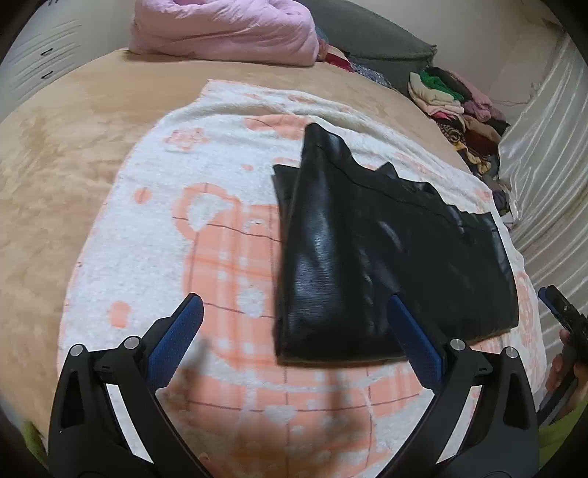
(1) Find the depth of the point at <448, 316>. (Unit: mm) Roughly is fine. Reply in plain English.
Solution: The camera sees the point at <448, 316> at a depth of 203 mm.
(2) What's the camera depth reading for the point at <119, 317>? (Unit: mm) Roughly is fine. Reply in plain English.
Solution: The photo places the point at <119, 317> at a depth of 131 mm.
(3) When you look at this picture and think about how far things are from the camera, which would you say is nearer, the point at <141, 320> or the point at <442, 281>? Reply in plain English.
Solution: Of the point at <141, 320> and the point at <442, 281>, the shallower in depth is the point at <141, 320>.
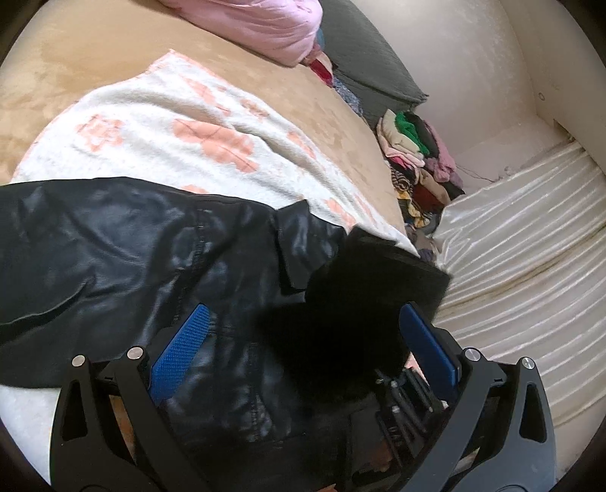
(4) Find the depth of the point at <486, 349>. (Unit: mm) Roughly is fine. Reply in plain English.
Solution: The camera sees the point at <486, 349> at a depth of 1146 mm.
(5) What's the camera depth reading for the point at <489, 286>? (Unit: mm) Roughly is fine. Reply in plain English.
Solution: The photo places the point at <489, 286> at a depth of 1339 mm.
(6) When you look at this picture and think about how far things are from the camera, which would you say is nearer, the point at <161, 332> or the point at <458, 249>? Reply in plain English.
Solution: Of the point at <161, 332> and the point at <458, 249>, the shallower in depth is the point at <161, 332>.
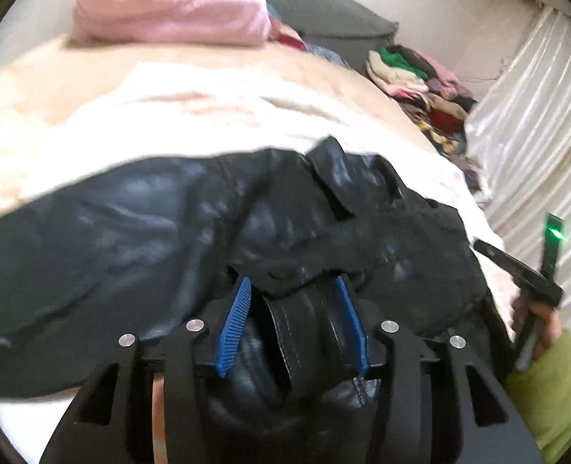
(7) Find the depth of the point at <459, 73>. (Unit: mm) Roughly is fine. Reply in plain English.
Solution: The camera sees the point at <459, 73> at a depth of 1504 mm.
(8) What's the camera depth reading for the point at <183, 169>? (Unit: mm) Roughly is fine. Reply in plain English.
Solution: The photo places the point at <183, 169> at a depth of 198 mm.
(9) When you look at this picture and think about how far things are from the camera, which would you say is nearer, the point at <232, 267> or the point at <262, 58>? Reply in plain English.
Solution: Of the point at <232, 267> and the point at <262, 58>, the shallower in depth is the point at <232, 267>.
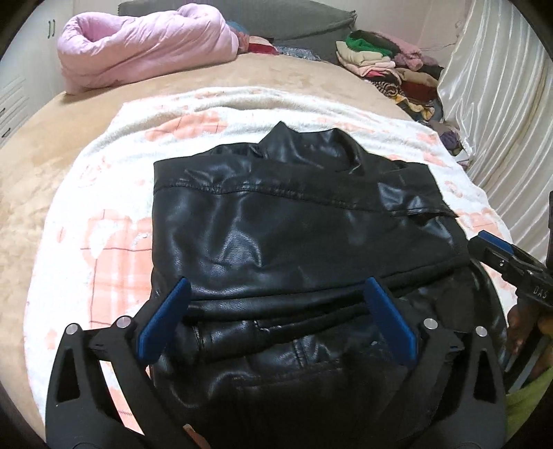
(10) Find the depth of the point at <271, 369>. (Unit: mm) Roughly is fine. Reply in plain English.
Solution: The camera sees the point at <271, 369> at a depth of 127 mm.
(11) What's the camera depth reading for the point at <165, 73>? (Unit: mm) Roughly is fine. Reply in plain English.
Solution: The photo places the point at <165, 73> at a depth of 607 mm.
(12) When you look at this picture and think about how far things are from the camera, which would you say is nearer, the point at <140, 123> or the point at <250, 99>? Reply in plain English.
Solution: Of the point at <140, 123> and the point at <250, 99>, the shallower in depth is the point at <140, 123>.
